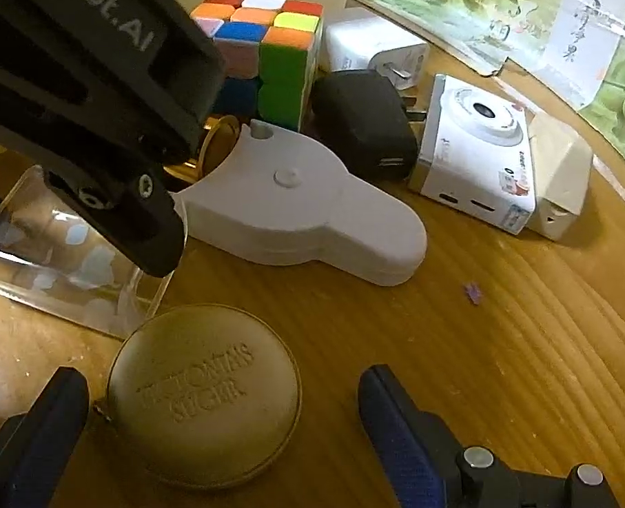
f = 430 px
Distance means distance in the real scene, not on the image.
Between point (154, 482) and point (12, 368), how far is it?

roughly 6.1 centimetres

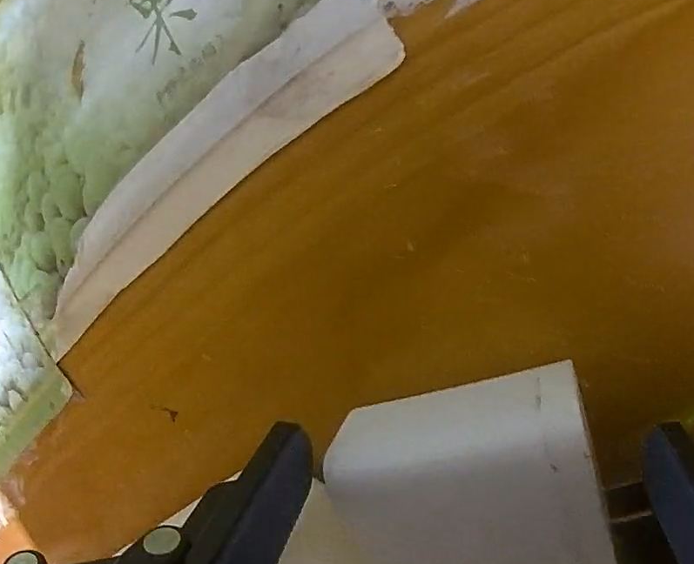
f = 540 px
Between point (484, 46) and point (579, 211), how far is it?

roughly 4.0 centimetres

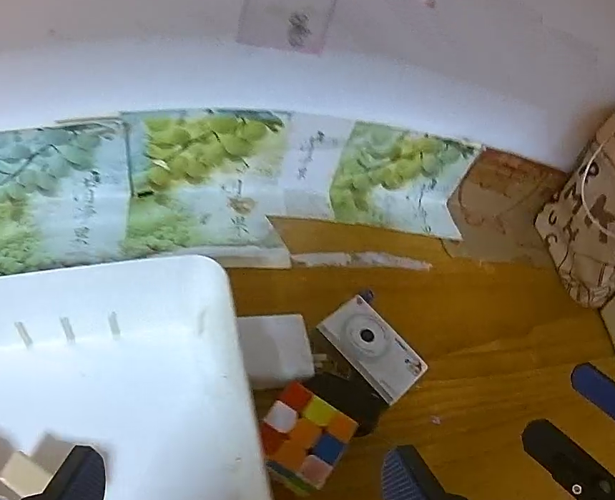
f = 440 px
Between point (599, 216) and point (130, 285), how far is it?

roughly 51.3 centimetres

